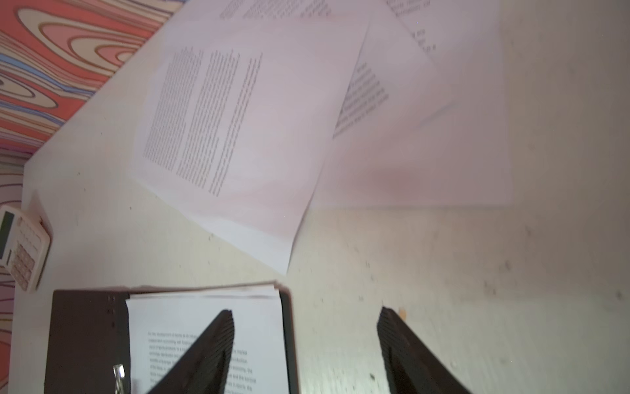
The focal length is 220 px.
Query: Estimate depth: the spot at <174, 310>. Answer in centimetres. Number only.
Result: 24.2
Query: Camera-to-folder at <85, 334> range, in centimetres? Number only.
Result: 32.4
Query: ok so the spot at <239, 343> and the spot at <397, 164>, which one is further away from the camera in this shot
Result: spot at <239, 343>
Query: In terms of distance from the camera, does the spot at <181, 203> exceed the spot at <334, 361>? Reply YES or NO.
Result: YES
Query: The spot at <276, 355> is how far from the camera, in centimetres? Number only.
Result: 18.1
